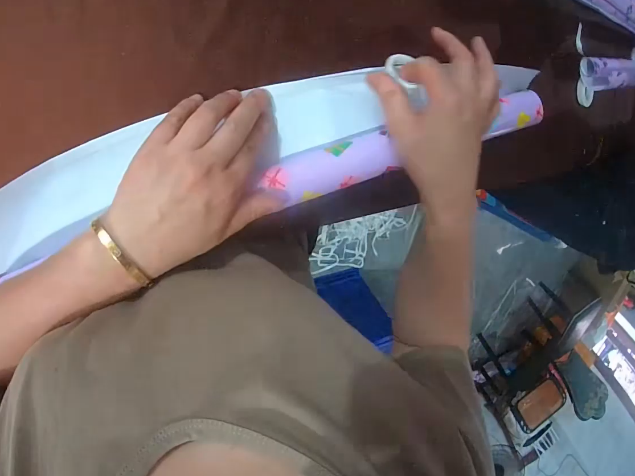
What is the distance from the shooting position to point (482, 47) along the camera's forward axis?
24.5 centimetres

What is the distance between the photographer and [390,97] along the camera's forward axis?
248 millimetres

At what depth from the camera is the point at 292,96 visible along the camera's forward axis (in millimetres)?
259

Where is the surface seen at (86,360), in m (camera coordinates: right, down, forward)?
(-0.124, 0.070, 0.154)

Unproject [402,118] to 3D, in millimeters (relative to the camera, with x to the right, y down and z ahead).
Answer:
(67, -89, 248)

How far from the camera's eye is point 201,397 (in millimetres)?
157

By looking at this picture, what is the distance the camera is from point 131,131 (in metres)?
0.226

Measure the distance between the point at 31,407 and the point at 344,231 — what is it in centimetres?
122.8

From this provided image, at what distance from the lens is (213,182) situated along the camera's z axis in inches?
8.20

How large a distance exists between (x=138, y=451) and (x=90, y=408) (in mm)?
36

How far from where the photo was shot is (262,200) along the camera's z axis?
0.255 m

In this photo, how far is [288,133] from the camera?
10.89 inches

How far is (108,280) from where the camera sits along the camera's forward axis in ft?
0.623

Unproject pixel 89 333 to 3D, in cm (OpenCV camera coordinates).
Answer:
(-13.2, 5.8, 16.8)
